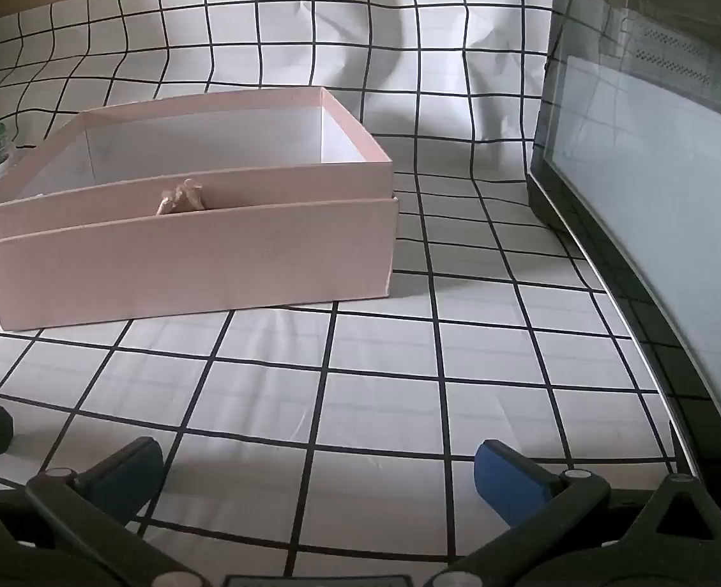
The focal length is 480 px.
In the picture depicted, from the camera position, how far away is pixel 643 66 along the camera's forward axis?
186 mm

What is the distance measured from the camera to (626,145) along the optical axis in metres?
0.209

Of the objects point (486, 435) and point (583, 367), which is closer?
point (486, 435)

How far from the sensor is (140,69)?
364mm

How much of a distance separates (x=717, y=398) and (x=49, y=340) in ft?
0.887

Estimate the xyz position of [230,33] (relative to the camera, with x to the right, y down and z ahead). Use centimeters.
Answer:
(-10.3, -22.1, 34.7)

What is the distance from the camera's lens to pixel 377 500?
0.444 feet

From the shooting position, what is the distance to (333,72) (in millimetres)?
355

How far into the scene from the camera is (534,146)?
33.7cm

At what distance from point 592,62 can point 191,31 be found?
315 millimetres

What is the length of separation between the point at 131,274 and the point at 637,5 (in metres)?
0.282

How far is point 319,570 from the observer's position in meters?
0.114

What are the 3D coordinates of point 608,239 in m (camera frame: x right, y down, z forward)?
(0.120, -0.028, 0.209)

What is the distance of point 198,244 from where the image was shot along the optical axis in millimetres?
188

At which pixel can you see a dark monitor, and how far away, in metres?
[693, 232], 0.153 metres

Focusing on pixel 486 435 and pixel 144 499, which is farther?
pixel 486 435

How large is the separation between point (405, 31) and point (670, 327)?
1.026 ft

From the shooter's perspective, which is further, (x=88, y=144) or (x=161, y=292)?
(x=88, y=144)
